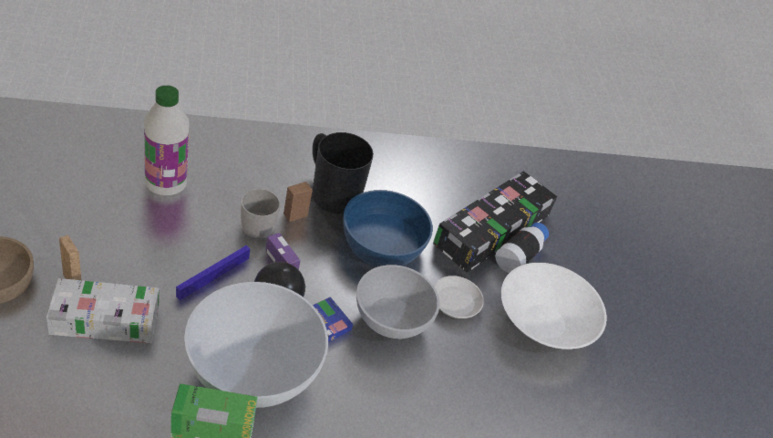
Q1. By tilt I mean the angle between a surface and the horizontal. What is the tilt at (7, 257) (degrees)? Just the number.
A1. 1

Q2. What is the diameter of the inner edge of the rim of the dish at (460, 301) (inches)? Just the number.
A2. 2.8

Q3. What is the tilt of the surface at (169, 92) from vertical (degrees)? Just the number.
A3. 90

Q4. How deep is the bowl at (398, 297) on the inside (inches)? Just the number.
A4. 1.6

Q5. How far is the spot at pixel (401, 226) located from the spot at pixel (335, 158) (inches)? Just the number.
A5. 5.6

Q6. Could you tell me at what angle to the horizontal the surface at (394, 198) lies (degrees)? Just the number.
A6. 80

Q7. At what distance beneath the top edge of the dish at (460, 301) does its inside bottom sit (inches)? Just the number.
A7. 0.5

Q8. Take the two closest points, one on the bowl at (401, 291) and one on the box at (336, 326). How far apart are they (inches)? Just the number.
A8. 0.6

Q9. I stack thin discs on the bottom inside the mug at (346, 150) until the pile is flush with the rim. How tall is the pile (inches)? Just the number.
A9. 3.5

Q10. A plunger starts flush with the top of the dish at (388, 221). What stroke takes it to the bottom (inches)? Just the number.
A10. 1.5

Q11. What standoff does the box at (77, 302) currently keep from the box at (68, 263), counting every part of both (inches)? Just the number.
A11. 0.4

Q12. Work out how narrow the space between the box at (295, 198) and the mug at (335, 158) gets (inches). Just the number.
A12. 0.9

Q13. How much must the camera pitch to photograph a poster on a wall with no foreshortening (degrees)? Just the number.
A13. 44

